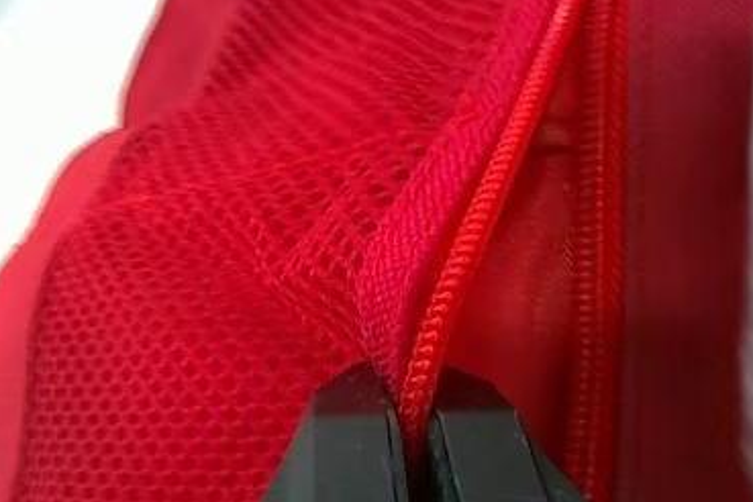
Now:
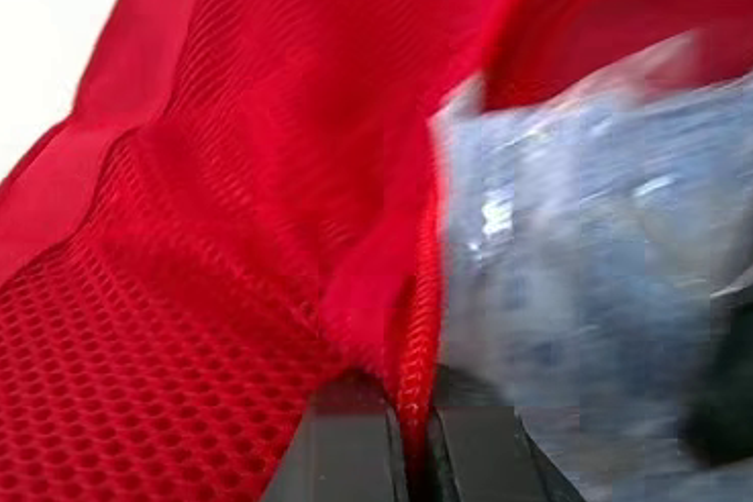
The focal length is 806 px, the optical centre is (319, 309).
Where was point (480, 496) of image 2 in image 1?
on the gripper
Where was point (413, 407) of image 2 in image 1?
on the gripper
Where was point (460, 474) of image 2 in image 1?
on the gripper
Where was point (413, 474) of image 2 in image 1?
on the gripper
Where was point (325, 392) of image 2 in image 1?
on the gripper
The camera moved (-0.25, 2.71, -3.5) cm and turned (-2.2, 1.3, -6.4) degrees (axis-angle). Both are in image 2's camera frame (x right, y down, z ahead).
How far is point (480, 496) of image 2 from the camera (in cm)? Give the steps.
Match in image 1: it moves with the camera, so can't triangulate
Estimated depth ≈ 6.6 cm
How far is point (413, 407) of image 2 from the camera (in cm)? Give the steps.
Match in image 1: it moves with the camera, so can't triangulate
Estimated depth ≈ 8.2 cm
